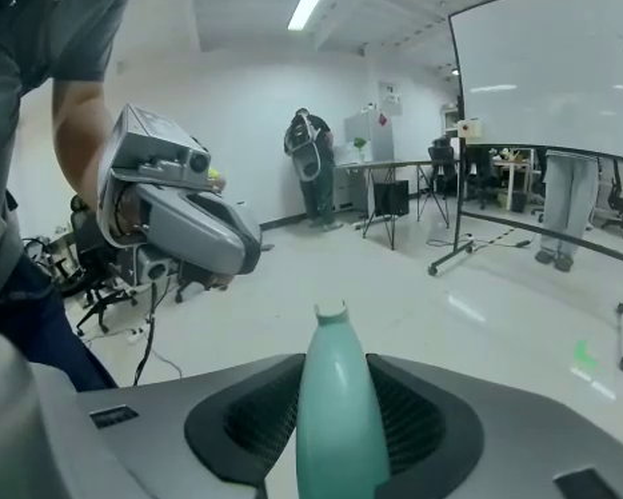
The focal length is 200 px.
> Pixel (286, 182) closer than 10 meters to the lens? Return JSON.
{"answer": true}
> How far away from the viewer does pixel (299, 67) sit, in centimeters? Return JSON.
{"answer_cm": 324.7}
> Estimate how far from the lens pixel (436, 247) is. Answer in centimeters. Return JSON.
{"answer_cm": 208.2}
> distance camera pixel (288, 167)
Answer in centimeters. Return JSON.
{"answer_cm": 385.1}
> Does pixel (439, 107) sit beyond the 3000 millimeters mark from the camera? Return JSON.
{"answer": true}
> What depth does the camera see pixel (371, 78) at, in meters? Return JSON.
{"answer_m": 3.674}
